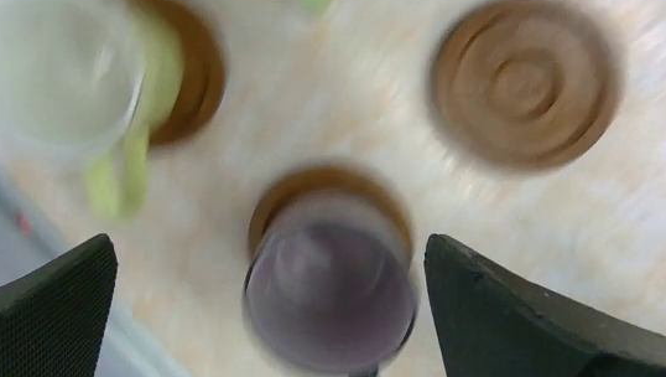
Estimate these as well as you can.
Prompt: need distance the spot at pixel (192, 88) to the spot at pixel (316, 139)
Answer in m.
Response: 0.087

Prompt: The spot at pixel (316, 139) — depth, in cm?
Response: 35.2

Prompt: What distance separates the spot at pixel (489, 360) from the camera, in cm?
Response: 11.1

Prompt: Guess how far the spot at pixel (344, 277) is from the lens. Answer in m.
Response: 0.358

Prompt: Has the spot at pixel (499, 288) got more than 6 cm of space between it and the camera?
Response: yes

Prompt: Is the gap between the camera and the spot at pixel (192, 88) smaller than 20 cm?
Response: no

